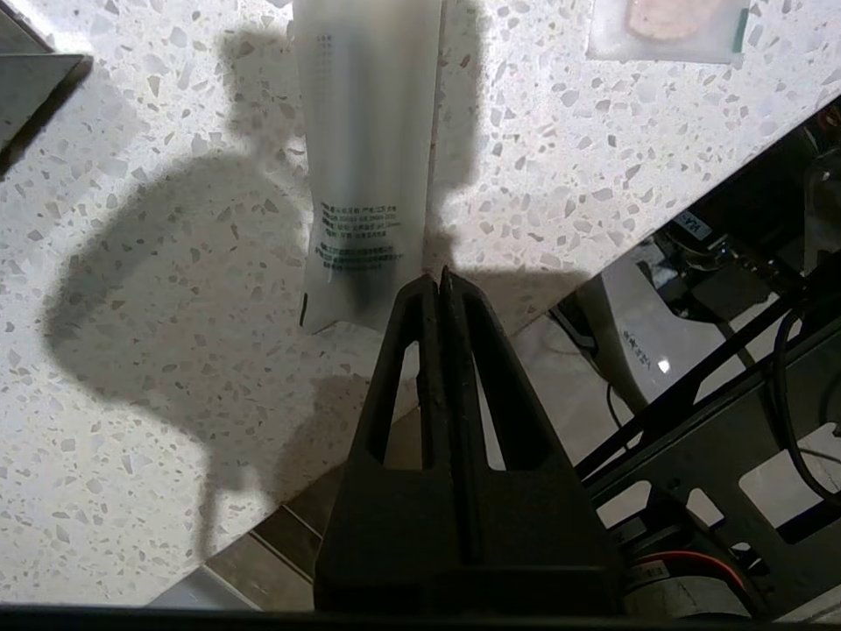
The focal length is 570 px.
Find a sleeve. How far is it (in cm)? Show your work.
Position in the image: (366, 159)
Edge pixels: (307, 166), (429, 166)
Apparent size = 429 − 307 = 122 px
Actual size ≈ 3.2 cm
Distance from the camera = focal length × actual size ÷ apparent size = 570 × 3.2 ÷ 122 = 15.0 cm
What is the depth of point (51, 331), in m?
0.175
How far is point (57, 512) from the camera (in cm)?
20.1
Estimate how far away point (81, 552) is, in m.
0.208
